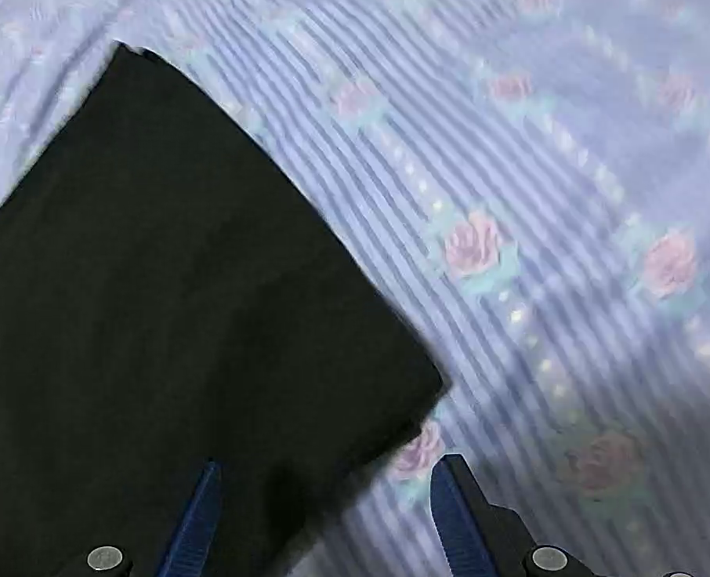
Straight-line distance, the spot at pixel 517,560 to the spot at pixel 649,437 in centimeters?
About 6.8 cm.
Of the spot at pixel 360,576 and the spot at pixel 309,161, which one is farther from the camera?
The spot at pixel 309,161 is farther.
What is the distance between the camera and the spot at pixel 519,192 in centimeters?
Looks like 14.5 cm.
